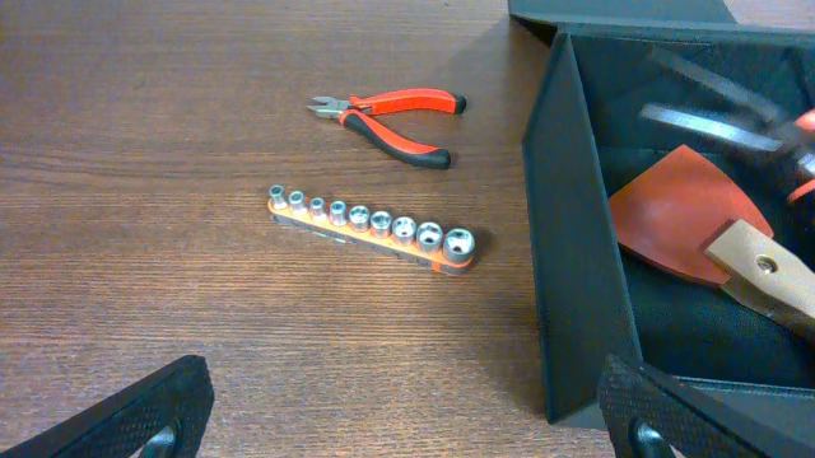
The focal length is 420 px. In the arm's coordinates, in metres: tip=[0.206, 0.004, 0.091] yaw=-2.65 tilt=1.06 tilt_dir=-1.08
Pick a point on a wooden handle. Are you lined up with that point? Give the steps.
Wooden handle: pixel (771, 284)
Where the gripper would land if lowered straight down: (403, 440)
Offset right in the image ~ 0.183 m
Offset up in the image ~ 0.070 m
Image right, in the arm's axes = (cos(yaw), sin(yaw)) = (cos(-2.65), sin(-2.65)) = (-0.882, -0.472)
Image up, in the arm's axes = (-sin(yaw), cos(yaw)) = (0.472, -0.882)
Move = offset right * image right + offset up * image up = 0.183 * (-0.882, -0.472) + 0.070 * (0.472, -0.882) = (-0.128, -0.148) m
Target = tip + move = (0.206, 0.004) + (-0.128, -0.148) = (0.078, -0.144) m
Length of the move = sqrt((-0.128)**2 + (-0.148)**2) = 0.196 m
Lined up (within 0.02 m)? 0.196 >= 0.02, so no
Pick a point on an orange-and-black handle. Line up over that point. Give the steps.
Orange-and-black handle: pixel (420, 154)
Where the gripper would land if lowered straight down: (403, 440)
Offset right in the image ~ 0.008 m
Offset up in the image ~ 0.163 m
Image right, in the arm's axes = (cos(yaw), sin(yaw)) = (cos(-2.65), sin(-2.65)) = (-0.882, -0.472)
Image up, in the arm's axes = (-sin(yaw), cos(yaw)) = (0.472, -0.882)
Move = offset right * image right + offset up * image up = 0.008 * (-0.882, -0.472) + 0.163 * (0.472, -0.882) = (0.070, -0.148) m
Target = tip + move = (0.206, 0.004) + (0.070, -0.148) = (0.276, -0.144) m
Length of the move = sqrt(0.070**2 + (-0.148)**2) = 0.164 m
Lined up already (within 0.02 m)? 0.164 >= 0.02, so no
